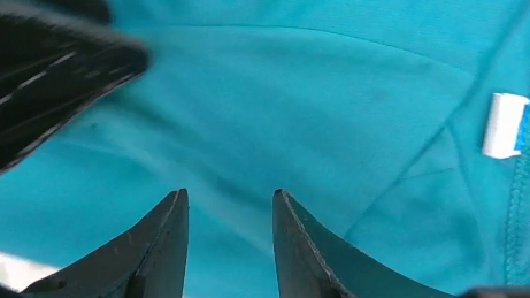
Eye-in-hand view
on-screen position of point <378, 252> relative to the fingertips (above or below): below
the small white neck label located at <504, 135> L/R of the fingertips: right
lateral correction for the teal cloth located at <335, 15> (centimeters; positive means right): +4.5
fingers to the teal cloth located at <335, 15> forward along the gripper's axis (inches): 3.4
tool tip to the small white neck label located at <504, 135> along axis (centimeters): 4.1
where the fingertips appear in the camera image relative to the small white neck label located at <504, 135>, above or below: below
